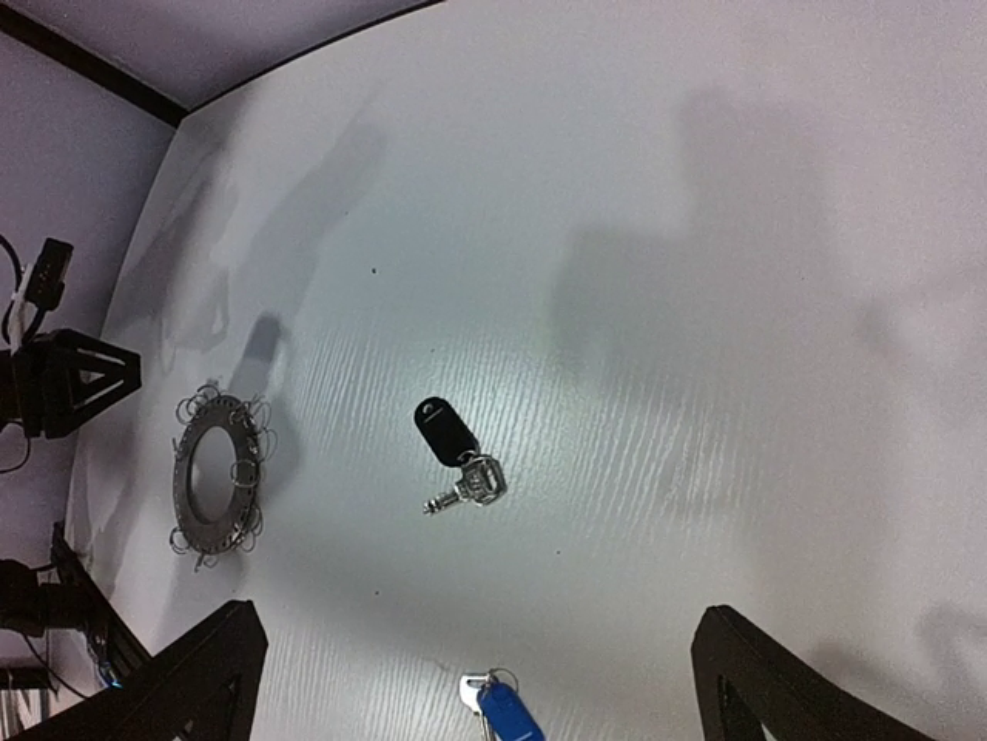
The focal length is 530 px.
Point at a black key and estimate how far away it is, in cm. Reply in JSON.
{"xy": [443, 431], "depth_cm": 29.9}
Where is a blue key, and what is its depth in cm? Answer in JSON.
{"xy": [501, 706], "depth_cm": 24.1}
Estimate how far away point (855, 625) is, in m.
0.172
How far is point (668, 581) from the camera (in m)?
0.222
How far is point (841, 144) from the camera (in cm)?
21.9
